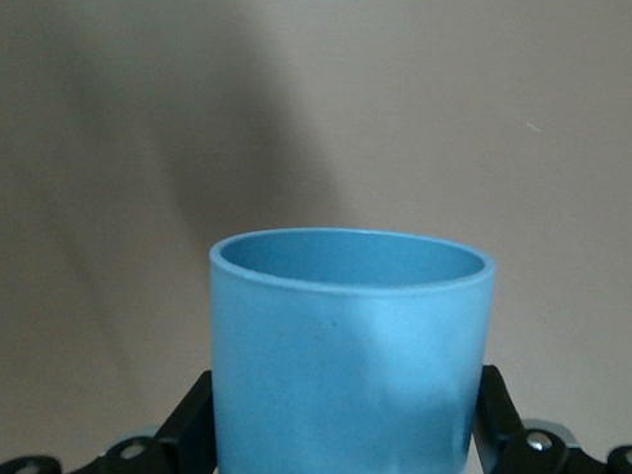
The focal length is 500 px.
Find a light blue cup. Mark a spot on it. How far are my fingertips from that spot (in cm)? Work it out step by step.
Where the fingertips would meet: pixel (350, 384), depth ≈ 16.4 cm
Light blue cup: pixel (350, 332), depth ≈ 11.8 cm
Ahead = object depth − fingertip depth = 11.8 − 16.4 = -4.6 cm
Right of the fingertips ≈ 0.3 cm
Down from the fingertips ≈ -2.9 cm
Total distance = √(ahead² + right² + down²) = √((-4.6)² + 0.3² + (-2.9)²) = 5.4 cm
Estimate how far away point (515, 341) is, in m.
0.342
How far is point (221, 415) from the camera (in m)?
0.133
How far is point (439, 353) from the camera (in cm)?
12.9
